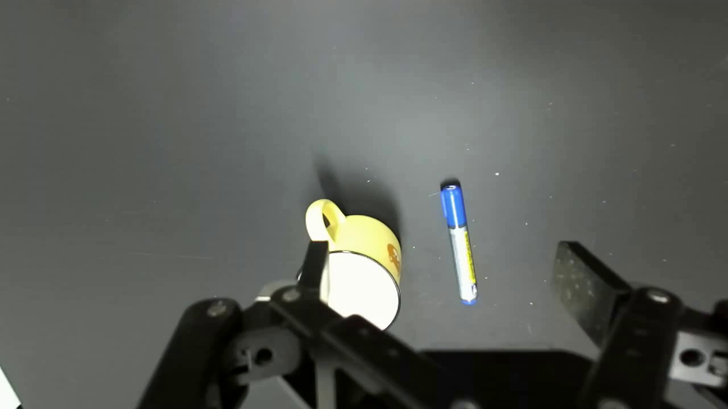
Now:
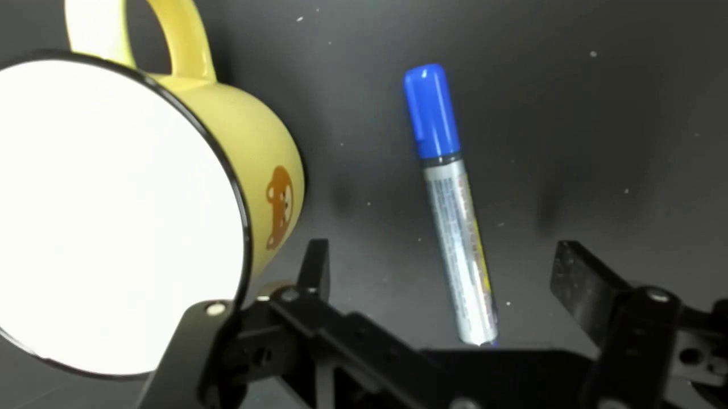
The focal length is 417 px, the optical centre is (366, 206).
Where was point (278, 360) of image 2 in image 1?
on the gripper
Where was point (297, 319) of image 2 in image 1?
on the gripper
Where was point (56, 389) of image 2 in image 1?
hidden
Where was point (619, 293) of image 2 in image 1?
on the gripper
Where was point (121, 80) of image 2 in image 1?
[337, 254]
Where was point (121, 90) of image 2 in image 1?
[338, 256]
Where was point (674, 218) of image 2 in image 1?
[551, 228]
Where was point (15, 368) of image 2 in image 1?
hidden
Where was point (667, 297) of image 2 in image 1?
on the gripper
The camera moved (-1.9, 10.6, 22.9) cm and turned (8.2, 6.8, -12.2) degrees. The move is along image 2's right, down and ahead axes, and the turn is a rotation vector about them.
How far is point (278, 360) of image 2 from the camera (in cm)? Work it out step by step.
In image 1: it moves with the camera, so can't triangulate
Estimated depth ≈ 11.5 cm
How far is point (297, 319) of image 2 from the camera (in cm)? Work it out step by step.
In image 1: it moves with the camera, so can't triangulate
Estimated depth ≈ 10.5 cm
